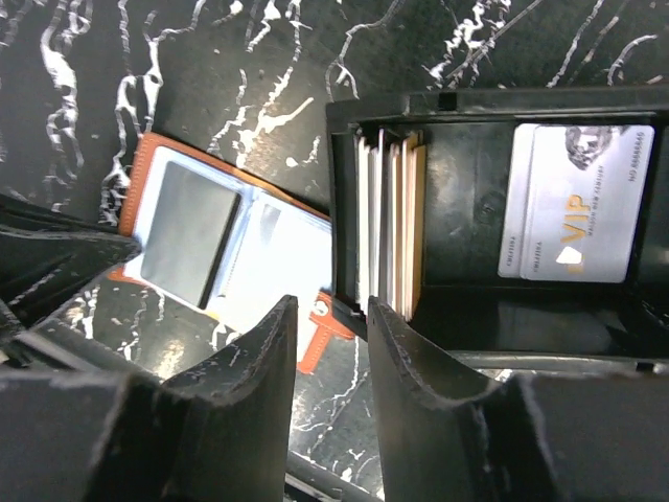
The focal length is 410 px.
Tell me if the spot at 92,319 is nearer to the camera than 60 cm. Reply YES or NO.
YES

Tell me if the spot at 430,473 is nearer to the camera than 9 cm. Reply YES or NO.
YES

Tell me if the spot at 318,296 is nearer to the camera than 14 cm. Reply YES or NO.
NO

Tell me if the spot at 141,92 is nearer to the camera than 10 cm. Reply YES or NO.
NO

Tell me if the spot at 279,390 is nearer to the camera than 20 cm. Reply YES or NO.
YES

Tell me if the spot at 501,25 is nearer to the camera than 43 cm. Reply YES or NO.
YES

